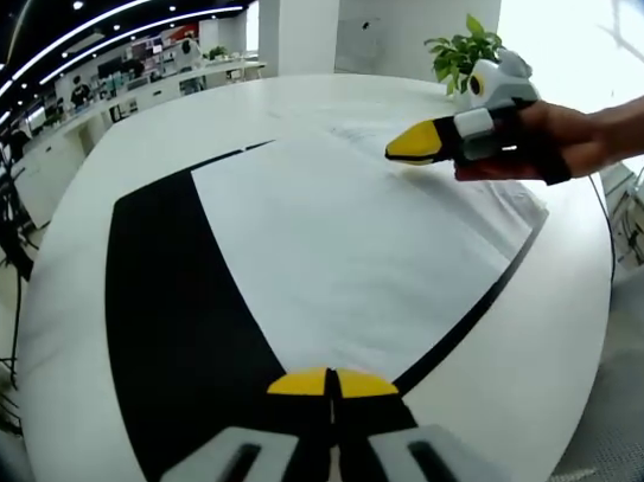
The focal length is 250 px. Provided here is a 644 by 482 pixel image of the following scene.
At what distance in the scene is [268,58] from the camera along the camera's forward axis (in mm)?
2237

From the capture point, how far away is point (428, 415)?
3.93 inches

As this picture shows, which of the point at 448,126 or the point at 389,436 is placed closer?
the point at 389,436

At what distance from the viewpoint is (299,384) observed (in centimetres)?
8.6

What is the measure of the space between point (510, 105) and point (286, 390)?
0.257 m

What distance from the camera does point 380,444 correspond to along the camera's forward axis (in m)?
0.050

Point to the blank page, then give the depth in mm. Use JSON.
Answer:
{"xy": [340, 242], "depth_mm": 182}

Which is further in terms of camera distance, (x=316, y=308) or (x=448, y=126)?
(x=448, y=126)

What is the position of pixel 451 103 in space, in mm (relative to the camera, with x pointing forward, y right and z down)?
(710, 455, -502)

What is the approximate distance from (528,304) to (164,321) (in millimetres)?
270

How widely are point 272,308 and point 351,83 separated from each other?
87.5 centimetres

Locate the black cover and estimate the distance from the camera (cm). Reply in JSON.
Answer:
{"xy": [176, 313], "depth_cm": 13.8}

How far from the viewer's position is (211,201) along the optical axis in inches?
8.69

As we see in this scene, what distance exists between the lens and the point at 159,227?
0.196 meters

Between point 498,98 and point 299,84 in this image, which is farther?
point 299,84

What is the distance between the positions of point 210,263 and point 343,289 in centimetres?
9.7

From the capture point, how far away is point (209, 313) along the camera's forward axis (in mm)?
140

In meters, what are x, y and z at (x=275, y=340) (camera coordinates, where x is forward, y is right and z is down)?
(0.129, -0.026, 0.055)

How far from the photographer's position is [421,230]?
0.190m
